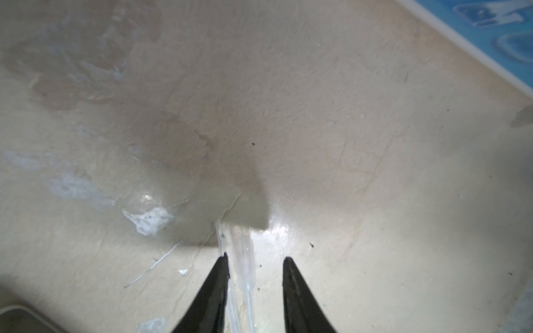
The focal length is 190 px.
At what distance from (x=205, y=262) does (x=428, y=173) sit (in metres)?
0.152

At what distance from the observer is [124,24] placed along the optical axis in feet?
0.232

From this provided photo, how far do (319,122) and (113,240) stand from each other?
0.119 metres

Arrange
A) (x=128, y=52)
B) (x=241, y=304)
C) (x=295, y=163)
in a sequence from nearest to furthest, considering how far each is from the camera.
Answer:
(x=128, y=52)
(x=295, y=163)
(x=241, y=304)

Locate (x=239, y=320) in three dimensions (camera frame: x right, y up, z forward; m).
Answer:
(-0.011, -0.102, 0.126)

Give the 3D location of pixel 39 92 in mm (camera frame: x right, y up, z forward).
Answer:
(-83, 24, 71)

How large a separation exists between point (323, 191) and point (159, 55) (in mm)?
103

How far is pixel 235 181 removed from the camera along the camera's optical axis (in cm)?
9.7

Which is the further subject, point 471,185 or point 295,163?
point 471,185

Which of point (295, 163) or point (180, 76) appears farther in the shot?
point (295, 163)

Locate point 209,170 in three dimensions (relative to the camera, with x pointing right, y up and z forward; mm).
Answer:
(-23, -4, 93)

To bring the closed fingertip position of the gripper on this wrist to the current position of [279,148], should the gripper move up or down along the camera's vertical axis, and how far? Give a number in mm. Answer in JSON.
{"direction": "up", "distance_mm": 57}

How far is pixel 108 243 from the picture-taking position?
0.093 metres

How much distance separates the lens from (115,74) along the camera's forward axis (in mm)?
75

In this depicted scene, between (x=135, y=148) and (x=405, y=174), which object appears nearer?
(x=135, y=148)

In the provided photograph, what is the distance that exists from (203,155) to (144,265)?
2.61 inches

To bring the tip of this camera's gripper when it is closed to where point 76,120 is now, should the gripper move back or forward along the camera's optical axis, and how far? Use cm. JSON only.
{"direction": "back", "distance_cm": 1.8}

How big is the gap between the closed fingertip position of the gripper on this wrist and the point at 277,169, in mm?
48

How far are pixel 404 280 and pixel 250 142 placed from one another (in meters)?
0.169

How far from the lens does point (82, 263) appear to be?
0.093m

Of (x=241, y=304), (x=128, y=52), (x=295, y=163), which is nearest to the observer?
(x=128, y=52)

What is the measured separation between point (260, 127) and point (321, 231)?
7.4cm

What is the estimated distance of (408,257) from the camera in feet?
0.472

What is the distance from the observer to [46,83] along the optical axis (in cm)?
7.1

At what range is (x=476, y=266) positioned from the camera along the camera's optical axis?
0.546 feet

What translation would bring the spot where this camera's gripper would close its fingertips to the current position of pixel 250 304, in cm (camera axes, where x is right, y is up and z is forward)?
(-0.3, -3.8, 3.0)

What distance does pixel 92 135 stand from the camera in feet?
0.258
